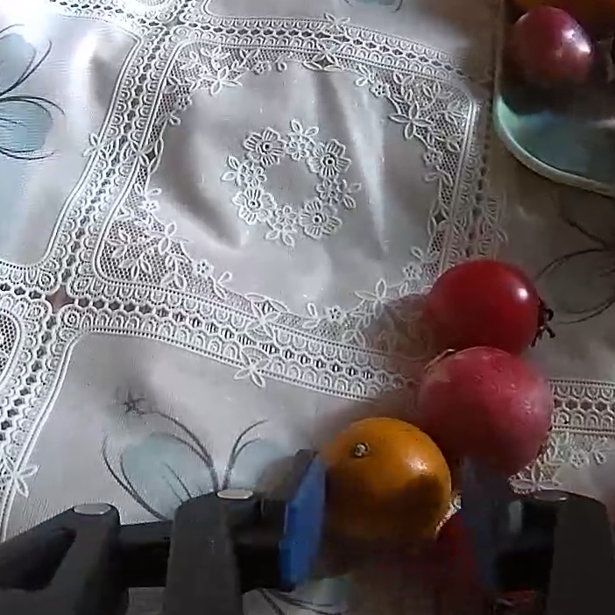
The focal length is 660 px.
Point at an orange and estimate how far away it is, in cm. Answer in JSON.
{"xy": [389, 478], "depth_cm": 15.9}
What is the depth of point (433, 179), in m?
0.23
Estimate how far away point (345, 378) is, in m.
0.20
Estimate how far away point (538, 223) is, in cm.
23.0
